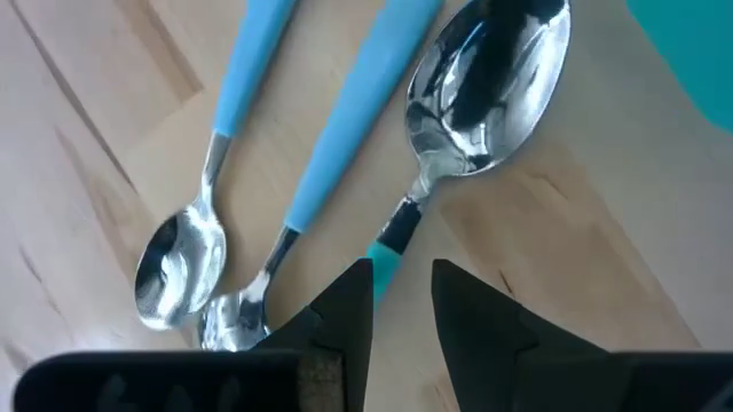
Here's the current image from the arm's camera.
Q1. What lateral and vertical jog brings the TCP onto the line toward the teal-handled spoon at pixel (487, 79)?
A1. 22 mm to the right, 54 mm up

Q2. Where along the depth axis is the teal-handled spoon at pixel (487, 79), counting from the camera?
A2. 100 mm

